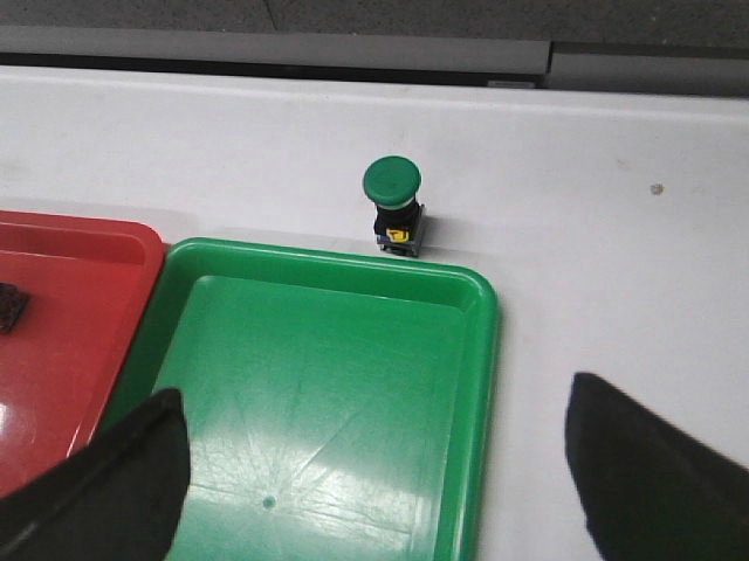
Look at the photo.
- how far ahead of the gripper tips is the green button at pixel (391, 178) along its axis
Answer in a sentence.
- Measured along the approach axis, the fingertips are short of the green button at pixel (391, 178) by 27.1 cm.
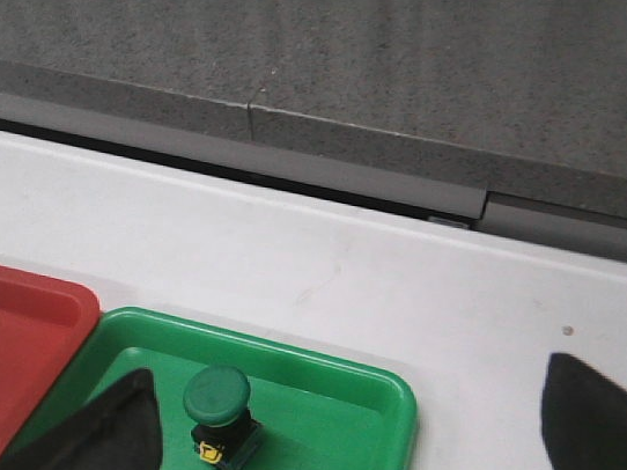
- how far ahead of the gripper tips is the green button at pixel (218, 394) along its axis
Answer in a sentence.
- Measured along the approach axis, the fingertips are short of the green button at pixel (218, 394) by 18.4 cm.
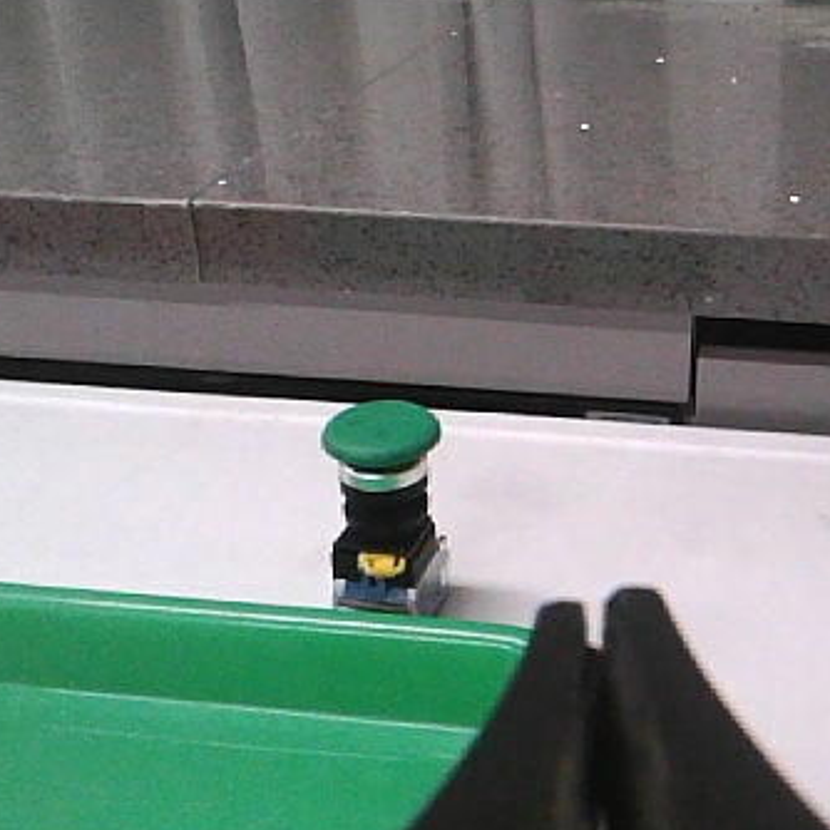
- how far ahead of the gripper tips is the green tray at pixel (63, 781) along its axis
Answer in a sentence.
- Measured along the approach axis, the fingertips are short of the green tray at pixel (63, 781) by 19.1 cm.
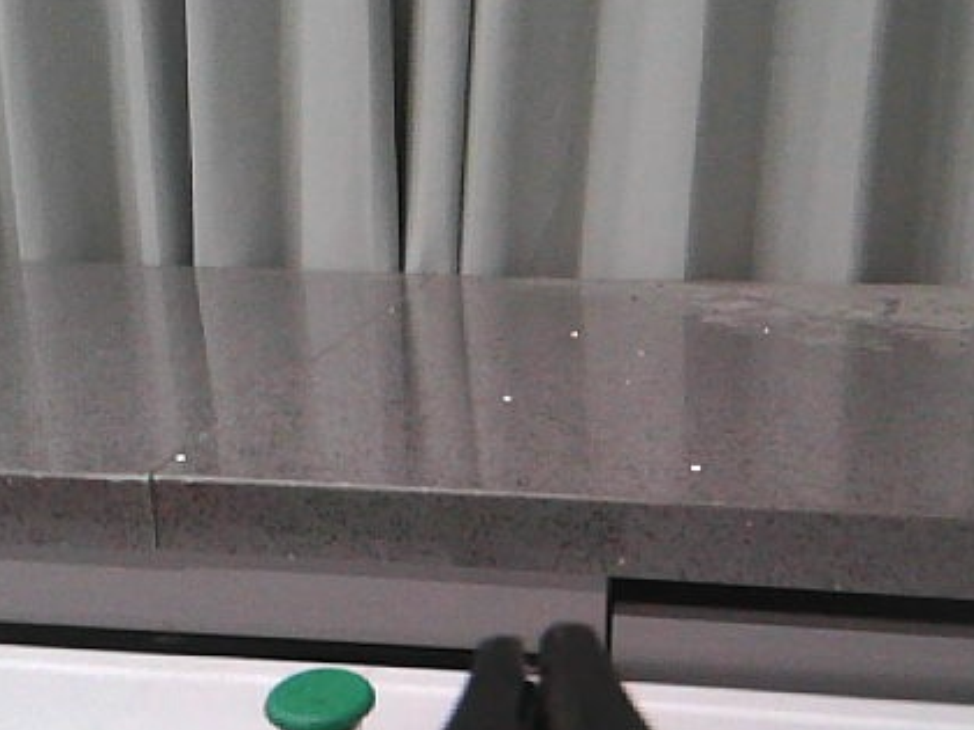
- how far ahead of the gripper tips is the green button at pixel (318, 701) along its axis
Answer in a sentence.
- Measured along the approach axis, the fingertips are short of the green button at pixel (318, 701) by 24.1 cm.
